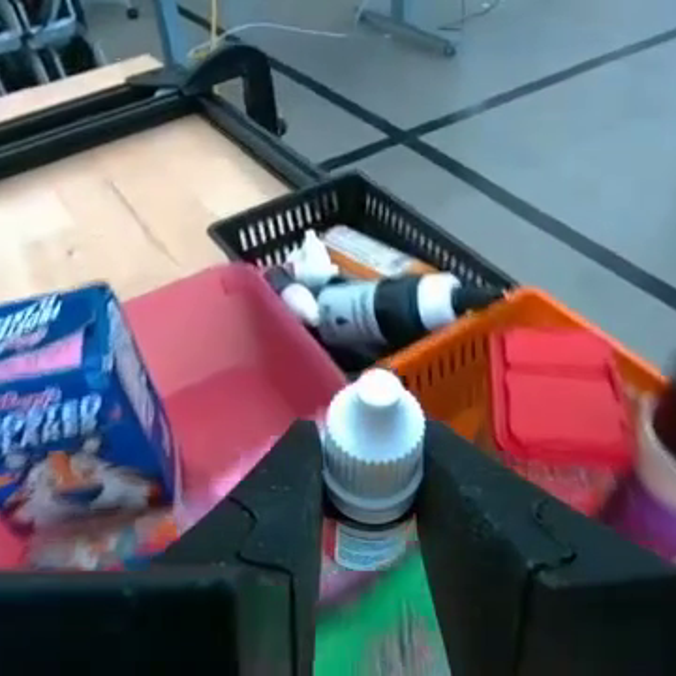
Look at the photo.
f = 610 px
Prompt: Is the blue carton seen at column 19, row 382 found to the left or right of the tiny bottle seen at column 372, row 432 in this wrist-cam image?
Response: left

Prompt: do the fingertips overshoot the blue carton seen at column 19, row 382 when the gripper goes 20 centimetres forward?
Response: Yep

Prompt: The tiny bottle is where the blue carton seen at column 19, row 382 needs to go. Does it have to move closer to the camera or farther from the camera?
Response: closer

